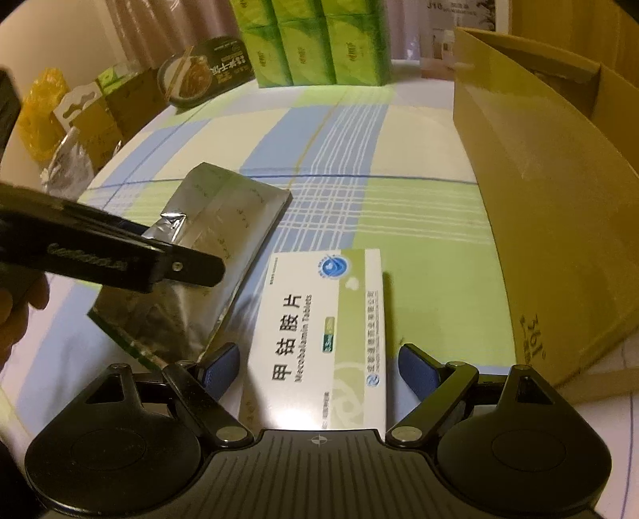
- Guess how far the spot at pixel (153,104) is from the lens. A rough figure will do. Tell me briefly.
- Estimated at 106 cm.
- Guess how far the spot at pixel (243,137) is from the lens. A rough figure will do. Tell me briefly.
- Estimated at 37 cm.
- Guess how far the spot at pixel (346,330) is from the lens. A rough figure will do. Tell me briefly.
- Estimated at 15 cm.
- Guess how far the spot at pixel (144,178) is from the lens. A rough figure will do. Tell me briefly.
- Estimated at 36 cm.
- Guess how far the spot at pixel (117,183) is from the lens. A rough figure will do. Tell me briefly.
- Estimated at 38 cm.
- Guess how far the spot at pixel (308,416) is from the lens. A rough figure will do. Tell me briefly.
- Estimated at 13 cm.
- Measure how far the spot at pixel (117,183) and the spot at pixel (144,178) are from each other. A rough figure will do. Answer in a sentence.
- That's roughly 7 cm.
- distance camera the spot at pixel (306,287)
A rough figure will do. Tell me briefly.
- Maybe 18 cm.
